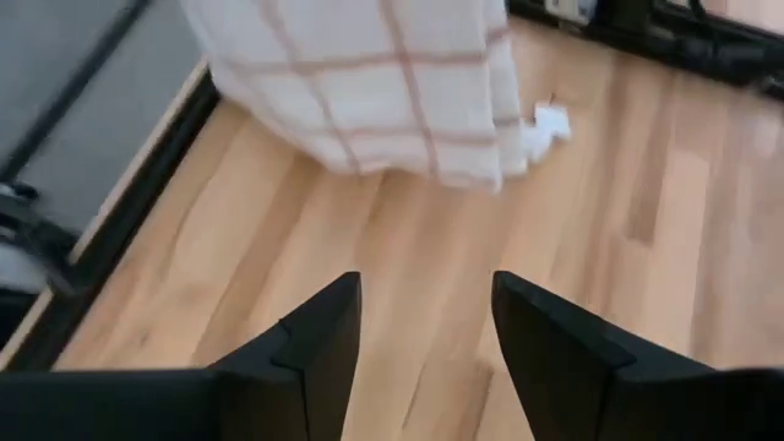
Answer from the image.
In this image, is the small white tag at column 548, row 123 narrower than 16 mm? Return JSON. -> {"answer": false}
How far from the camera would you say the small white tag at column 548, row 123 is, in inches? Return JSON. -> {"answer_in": 15.3}
